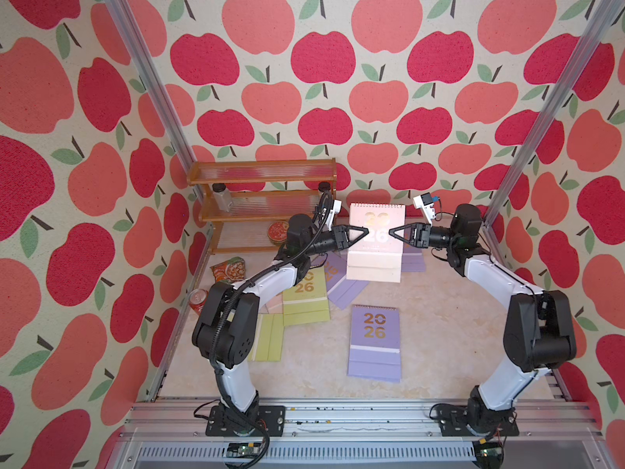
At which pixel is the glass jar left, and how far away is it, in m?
(222, 194), 0.984 m
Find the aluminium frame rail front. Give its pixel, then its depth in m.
(389, 435), 0.744 m
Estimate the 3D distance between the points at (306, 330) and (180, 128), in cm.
78.8
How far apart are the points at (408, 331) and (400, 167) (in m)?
0.602
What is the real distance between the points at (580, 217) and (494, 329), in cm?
40.9
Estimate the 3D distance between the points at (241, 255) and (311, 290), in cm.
32.3
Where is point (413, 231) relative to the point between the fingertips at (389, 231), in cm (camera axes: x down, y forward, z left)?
0.0, -2.5, -5.8
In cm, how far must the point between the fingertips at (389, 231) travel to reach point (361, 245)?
8.7
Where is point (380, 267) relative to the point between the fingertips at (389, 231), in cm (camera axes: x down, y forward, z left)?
10.0, -0.3, 2.7
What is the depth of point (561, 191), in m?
0.855
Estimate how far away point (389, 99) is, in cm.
90.9
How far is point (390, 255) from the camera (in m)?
0.792
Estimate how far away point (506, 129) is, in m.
0.967
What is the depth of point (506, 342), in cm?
53.0
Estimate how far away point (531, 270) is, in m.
1.006
